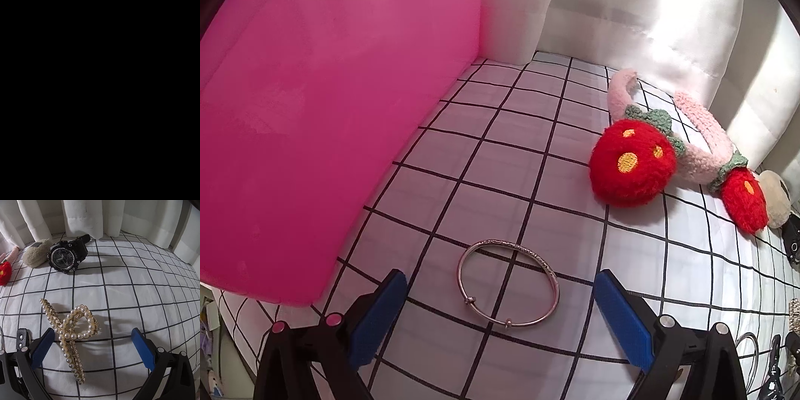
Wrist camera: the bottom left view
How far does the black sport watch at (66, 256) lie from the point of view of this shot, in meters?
0.126m.
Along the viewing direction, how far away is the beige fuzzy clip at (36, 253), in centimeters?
13.4cm.
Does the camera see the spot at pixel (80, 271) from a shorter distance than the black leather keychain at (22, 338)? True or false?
False.
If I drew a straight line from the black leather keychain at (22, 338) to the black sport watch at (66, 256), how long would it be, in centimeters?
13.8cm.
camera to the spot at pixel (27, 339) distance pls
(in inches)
3.7in.
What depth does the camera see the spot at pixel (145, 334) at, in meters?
0.113m.
